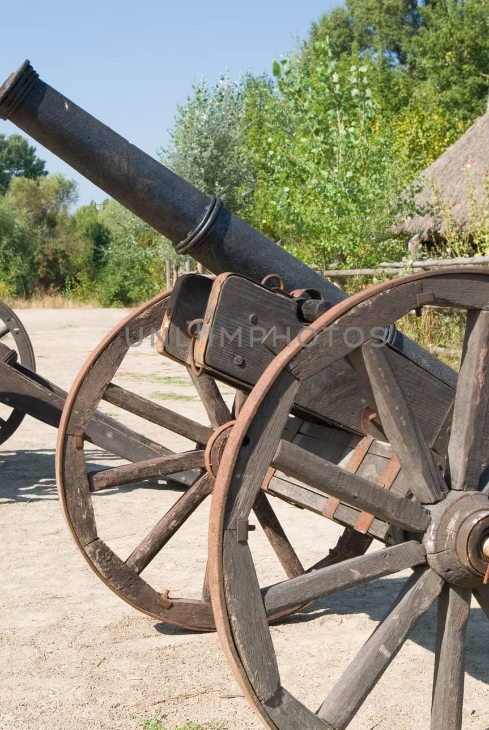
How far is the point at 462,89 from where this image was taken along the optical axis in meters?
31.2

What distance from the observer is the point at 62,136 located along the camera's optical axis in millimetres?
3008

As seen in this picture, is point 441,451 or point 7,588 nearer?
point 441,451

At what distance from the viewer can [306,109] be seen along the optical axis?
46.3ft

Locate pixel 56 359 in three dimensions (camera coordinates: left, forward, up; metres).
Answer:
(2.90, 13.68, 0.09)

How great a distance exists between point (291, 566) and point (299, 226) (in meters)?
10.5

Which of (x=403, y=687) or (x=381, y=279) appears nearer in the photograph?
(x=403, y=687)

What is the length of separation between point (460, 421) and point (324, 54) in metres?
13.2

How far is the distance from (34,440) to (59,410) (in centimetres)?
212

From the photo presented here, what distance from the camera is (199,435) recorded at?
4071 mm

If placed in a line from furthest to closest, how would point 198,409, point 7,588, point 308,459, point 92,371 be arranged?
point 198,409 → point 7,588 → point 92,371 → point 308,459

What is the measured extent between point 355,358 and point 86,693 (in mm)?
1725

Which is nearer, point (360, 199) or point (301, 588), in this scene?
point (301, 588)

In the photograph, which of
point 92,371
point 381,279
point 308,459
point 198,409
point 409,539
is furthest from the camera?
point 381,279

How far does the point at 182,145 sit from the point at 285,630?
22207 millimetres

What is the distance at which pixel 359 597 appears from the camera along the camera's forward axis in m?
4.30

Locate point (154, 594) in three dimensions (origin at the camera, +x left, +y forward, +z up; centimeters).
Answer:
(36, 363, -93)

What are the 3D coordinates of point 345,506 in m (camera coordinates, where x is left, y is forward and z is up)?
(-0.33, 2.90, -0.46)

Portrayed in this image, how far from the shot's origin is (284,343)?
2.73 meters

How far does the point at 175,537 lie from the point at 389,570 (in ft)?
9.67

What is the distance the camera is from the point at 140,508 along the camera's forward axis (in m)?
5.84

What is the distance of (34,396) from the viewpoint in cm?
591

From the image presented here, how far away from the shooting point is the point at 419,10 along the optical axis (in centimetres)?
4046
